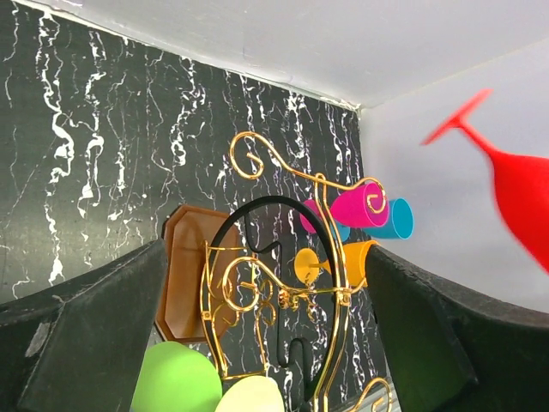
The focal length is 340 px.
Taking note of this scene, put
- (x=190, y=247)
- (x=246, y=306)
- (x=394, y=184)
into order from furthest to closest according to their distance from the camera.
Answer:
(x=394, y=184)
(x=246, y=306)
(x=190, y=247)

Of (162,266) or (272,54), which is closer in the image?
(162,266)

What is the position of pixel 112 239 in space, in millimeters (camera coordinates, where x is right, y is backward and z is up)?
(-222, -476, -44)

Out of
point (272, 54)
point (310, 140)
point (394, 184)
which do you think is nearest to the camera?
point (272, 54)

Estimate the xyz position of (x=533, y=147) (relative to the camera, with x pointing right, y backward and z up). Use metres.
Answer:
(0.534, -0.666, 0.122)

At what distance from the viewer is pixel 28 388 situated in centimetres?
6.6

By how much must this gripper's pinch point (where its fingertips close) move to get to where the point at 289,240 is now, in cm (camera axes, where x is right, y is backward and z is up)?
(4.6, -54.9, -4.8)

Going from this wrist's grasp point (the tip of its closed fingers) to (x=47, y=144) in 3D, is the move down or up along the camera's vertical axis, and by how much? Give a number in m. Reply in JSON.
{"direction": "up", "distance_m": 0.103}

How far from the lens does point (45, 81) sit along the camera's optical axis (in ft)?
1.47

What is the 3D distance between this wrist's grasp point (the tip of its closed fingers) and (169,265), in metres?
0.40

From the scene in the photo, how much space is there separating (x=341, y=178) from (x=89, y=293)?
0.80 m

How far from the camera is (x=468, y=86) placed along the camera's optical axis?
0.77 metres

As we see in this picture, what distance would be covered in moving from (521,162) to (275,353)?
0.50 metres

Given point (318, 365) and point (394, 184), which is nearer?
point (318, 365)

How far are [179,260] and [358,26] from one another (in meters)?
0.52

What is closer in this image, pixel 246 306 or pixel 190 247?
pixel 190 247

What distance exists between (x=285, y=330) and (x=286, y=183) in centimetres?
29.8

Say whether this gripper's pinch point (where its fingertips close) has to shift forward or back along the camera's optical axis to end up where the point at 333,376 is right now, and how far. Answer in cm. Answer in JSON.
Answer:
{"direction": "forward", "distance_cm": 19.0}

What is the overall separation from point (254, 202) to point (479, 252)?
0.56m

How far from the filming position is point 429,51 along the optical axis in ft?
2.33

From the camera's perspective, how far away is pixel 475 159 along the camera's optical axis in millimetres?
745

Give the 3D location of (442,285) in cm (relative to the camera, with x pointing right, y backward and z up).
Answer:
(4.9, -9.5, -2.2)

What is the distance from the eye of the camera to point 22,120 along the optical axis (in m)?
0.43

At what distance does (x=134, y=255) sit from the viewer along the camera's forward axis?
0.12 meters

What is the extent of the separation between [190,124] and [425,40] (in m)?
0.50

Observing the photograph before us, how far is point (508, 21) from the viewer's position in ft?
2.04

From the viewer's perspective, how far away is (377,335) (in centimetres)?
85.0
